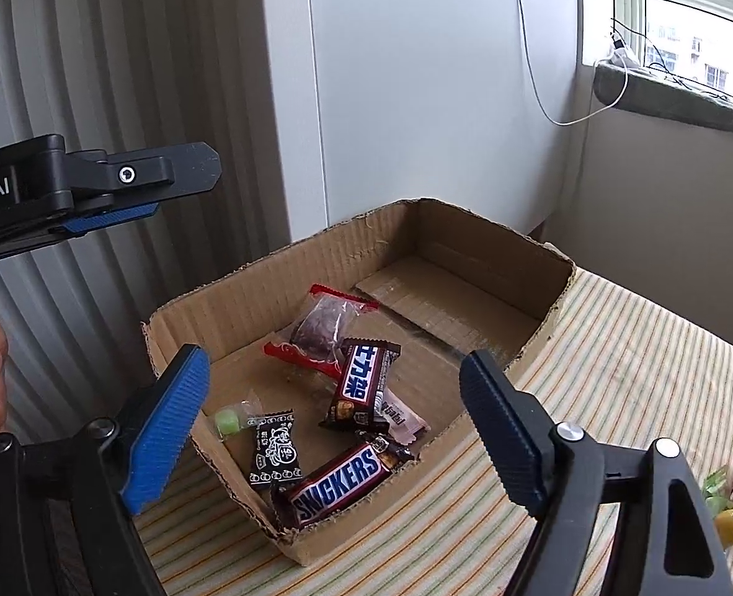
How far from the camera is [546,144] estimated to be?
1.835 ft

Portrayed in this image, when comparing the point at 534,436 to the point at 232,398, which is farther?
the point at 232,398

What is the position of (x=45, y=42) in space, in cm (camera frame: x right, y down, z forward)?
(-25.1, -19.4, 16.7)

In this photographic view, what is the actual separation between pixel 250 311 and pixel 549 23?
57.5 centimetres

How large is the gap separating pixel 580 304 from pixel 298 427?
0.838 ft

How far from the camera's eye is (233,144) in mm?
278

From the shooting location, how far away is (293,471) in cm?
18.7

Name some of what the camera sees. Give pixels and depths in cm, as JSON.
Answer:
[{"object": "dark sweet", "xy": [320, 330], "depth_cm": 23.8}, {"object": "small black packet", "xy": [274, 448], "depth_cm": 19.4}, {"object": "open cardboard box", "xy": [491, 244], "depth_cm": 29.7}, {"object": "ribbed white wall", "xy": [113, 76], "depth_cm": 22.3}, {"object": "green candy", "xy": [227, 420], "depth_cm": 20.9}, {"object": "striped cloth", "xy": [609, 386], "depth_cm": 23.4}]

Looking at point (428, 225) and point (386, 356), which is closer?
point (386, 356)

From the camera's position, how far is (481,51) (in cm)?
33.8

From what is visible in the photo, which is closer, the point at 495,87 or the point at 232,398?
the point at 232,398

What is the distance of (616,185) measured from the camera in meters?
0.60

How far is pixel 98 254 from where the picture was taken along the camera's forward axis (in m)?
0.29

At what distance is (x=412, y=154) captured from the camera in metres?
0.34

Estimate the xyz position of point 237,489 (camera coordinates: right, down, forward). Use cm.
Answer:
(-5.2, 8.3, 14.2)

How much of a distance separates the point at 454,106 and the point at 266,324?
0.914ft

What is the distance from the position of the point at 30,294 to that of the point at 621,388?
0.51 metres

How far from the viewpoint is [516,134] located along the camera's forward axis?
0.47m
